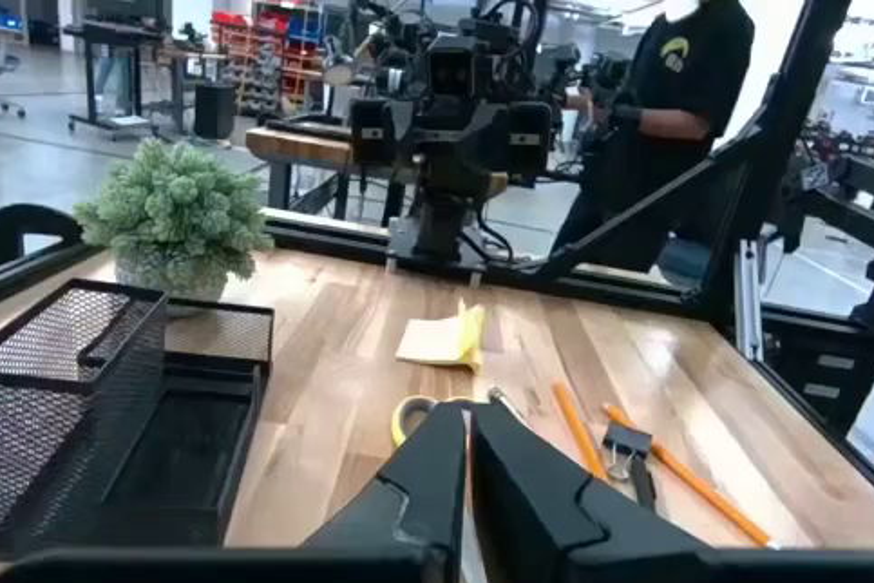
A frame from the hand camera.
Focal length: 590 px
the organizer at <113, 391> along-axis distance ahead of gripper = 15.1 cm
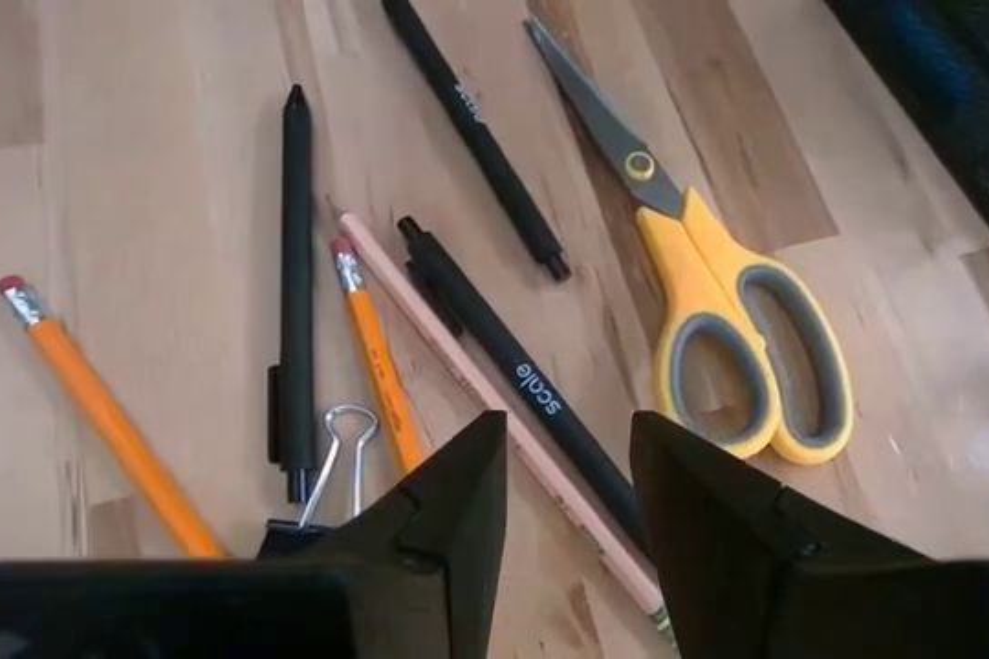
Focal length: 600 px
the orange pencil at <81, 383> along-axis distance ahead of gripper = 5.8 cm
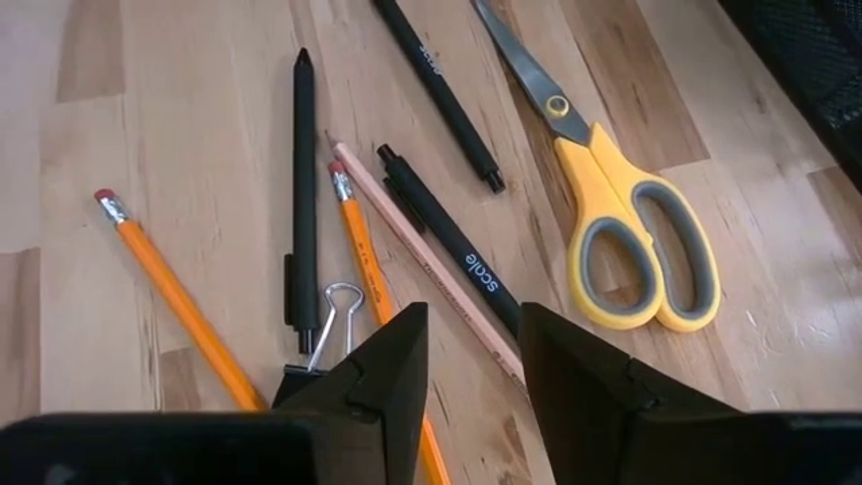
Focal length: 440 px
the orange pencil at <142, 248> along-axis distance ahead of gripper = 6.8 cm
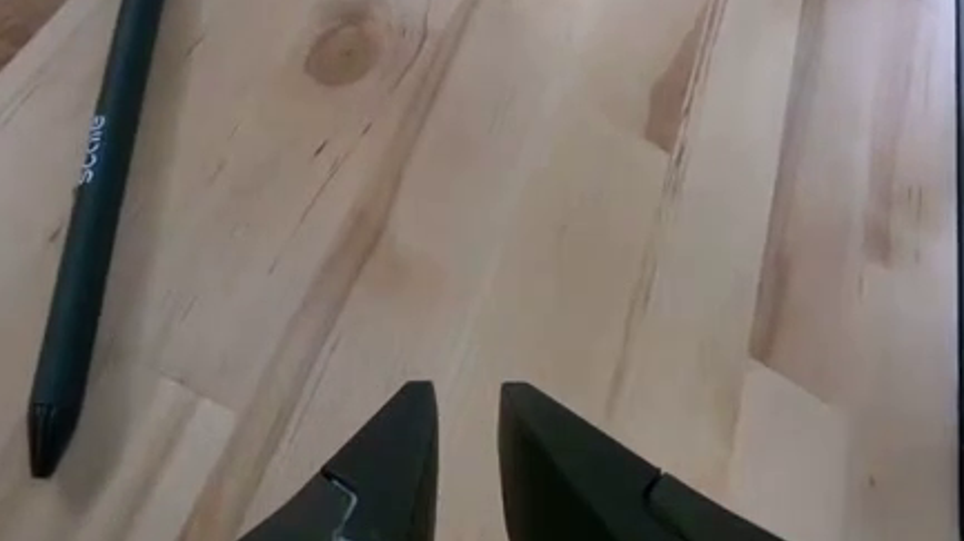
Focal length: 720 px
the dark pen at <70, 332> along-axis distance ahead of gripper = 4.2 cm
